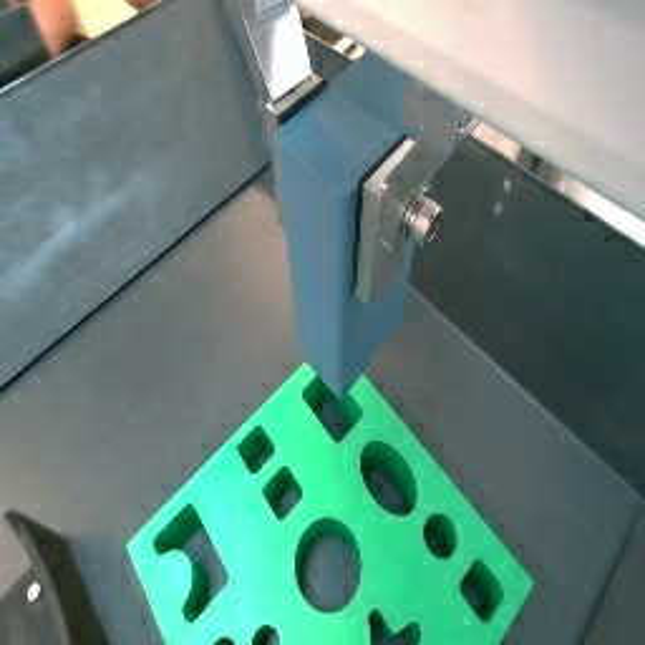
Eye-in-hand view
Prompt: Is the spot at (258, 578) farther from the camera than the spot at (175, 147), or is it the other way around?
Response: The spot at (175, 147).

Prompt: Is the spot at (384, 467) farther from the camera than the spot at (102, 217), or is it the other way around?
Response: The spot at (102, 217).

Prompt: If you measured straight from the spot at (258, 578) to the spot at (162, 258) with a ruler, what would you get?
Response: Around 0.345 metres.

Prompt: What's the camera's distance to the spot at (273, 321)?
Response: Around 0.470 metres.

